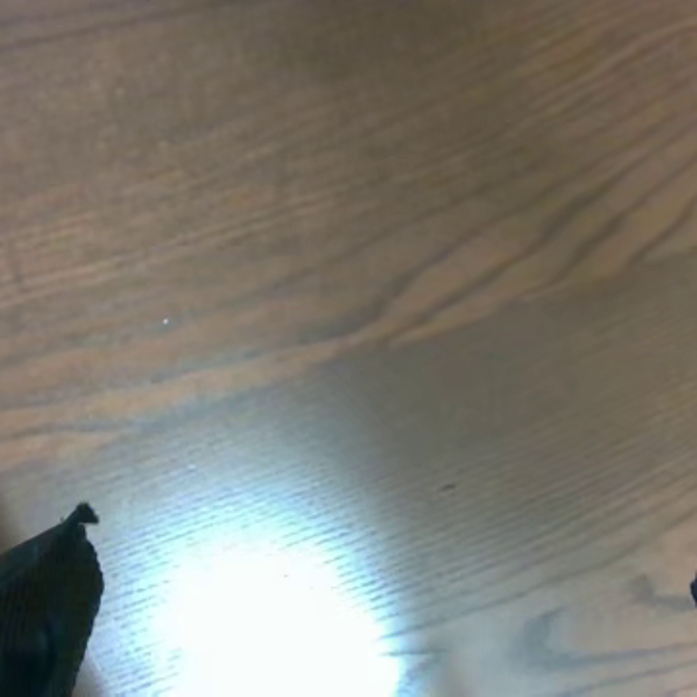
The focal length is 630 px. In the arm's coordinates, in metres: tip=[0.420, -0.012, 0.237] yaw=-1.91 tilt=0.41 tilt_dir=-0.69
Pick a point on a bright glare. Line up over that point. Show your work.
Bright glare: at (268, 632)
Spot straight below the gripper: (327, 389)
Gap right in the picture ≈ -0.032 m
Gap up in the picture ≈ -0.137 m
Picture right, in the arm's axes = (cos(yaw), sin(yaw)) = (cos(-1.91), sin(-1.91)) = (-0.333, -0.943)
Picture up, in the arm's axes = (-sin(yaw), cos(yaw)) = (0.943, -0.333)
Move = gap right * picture right + gap up * picture up = -0.032 * (-0.333, -0.943) + (-0.137) * (0.943, -0.333) = (-0.119, 0.076) m
Goal = tip + move = (0.420, -0.012) + (-0.119, 0.076) = (0.301, 0.064) m
Length of the move = sqrt((-0.119)^2 + 0.076^2) = 0.141 m
Lined up to begin with (within 0.02 m)? 0.141 >= 0.02, so no
